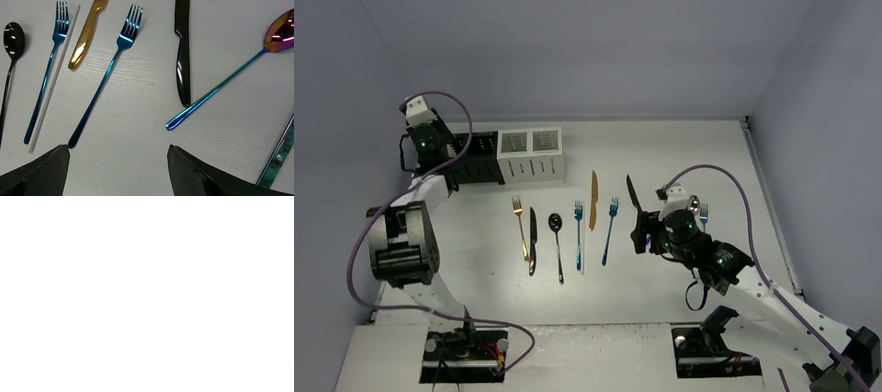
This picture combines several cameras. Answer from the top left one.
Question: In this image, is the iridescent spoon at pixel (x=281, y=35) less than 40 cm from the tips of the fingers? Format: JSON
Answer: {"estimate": true}

